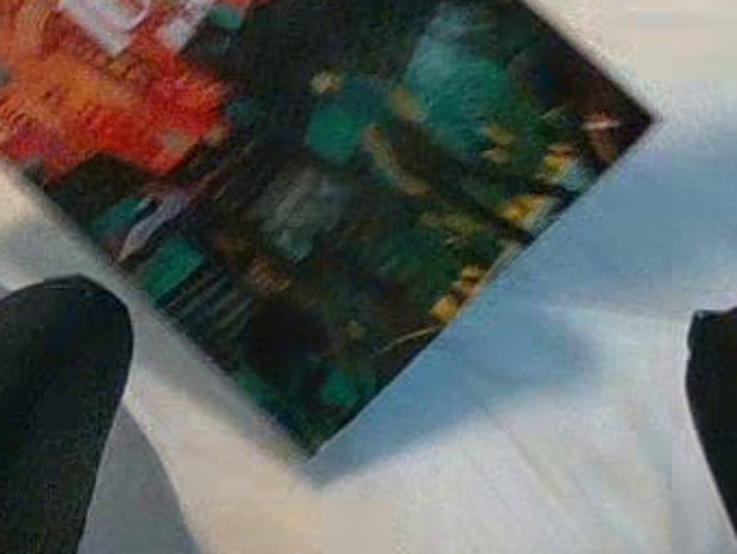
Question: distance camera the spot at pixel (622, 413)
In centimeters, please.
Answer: 32.3 cm.

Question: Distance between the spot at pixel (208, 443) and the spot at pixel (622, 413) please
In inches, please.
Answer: 5.8 in.

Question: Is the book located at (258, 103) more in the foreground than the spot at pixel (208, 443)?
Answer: Yes.

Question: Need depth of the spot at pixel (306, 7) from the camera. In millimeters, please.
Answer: 235 mm.

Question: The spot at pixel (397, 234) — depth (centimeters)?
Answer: 25.1 cm.

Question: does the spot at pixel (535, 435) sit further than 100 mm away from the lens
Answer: Yes.

